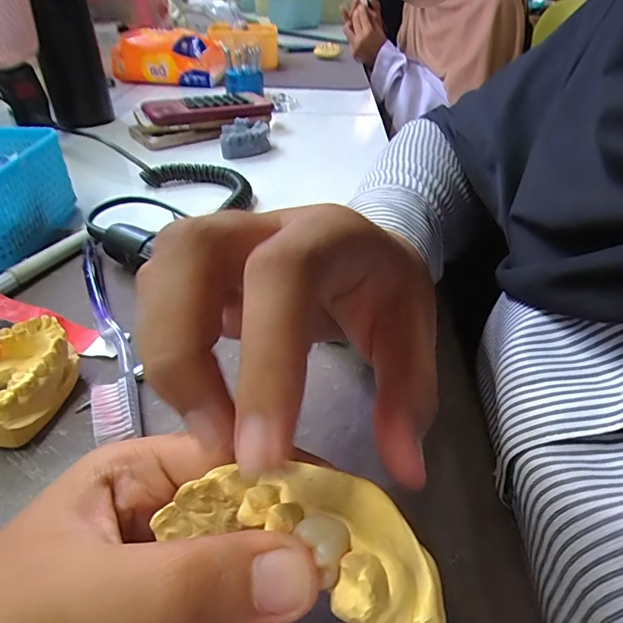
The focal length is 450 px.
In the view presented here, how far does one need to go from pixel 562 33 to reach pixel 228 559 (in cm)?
29.2

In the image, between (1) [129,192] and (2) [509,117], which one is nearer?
(2) [509,117]

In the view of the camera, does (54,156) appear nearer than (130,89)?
Yes

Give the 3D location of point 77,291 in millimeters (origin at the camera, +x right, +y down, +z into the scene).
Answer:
(-154, -13, 297)

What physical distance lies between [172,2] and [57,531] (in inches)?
49.02

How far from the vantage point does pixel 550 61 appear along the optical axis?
0.245 meters

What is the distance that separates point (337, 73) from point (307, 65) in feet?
0.237

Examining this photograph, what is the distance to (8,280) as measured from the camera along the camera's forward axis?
0.285m

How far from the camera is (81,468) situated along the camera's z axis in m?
0.129

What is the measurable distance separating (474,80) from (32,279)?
0.889 meters

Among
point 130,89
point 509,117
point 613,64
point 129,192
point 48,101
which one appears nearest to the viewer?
point 613,64

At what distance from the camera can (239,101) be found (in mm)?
551

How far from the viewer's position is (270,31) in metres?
0.864

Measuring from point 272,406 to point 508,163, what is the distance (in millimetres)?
241

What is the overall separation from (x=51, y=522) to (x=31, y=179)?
292mm

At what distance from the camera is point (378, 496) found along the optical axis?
0.100 meters

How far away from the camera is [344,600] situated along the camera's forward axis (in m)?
0.088

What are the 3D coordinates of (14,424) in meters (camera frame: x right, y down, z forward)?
(-0.127, 0.048, 0.193)

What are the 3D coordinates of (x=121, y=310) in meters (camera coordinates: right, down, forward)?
(-0.117, -0.001, 0.279)

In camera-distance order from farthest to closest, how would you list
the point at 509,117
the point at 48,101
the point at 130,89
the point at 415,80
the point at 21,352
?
the point at 415,80, the point at 130,89, the point at 48,101, the point at 509,117, the point at 21,352

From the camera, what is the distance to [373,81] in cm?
92.8

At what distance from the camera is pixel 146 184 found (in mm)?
430

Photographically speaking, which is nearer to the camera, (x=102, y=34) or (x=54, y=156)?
(x=54, y=156)
